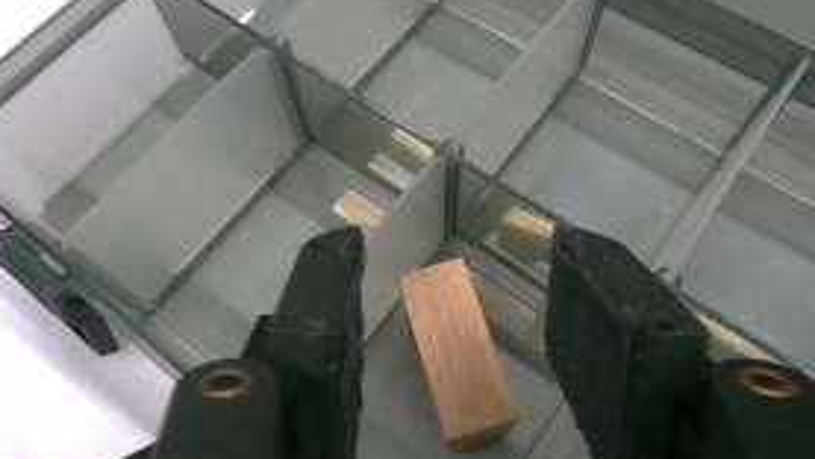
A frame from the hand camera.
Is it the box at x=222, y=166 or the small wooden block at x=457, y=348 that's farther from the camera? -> box
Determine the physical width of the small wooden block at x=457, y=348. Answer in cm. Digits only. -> 1.3
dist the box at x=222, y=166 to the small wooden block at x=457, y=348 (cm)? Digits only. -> 7.0
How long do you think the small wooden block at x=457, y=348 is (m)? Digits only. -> 0.036
